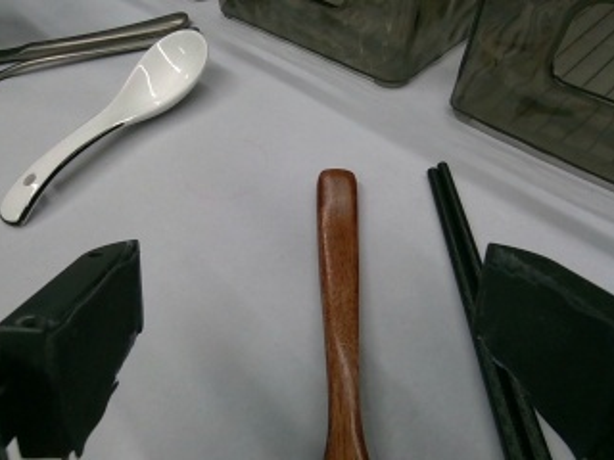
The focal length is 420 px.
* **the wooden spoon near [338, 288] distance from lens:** 139mm
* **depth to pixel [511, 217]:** 162mm
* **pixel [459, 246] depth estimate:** 152mm
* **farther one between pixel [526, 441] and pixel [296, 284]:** pixel [296, 284]
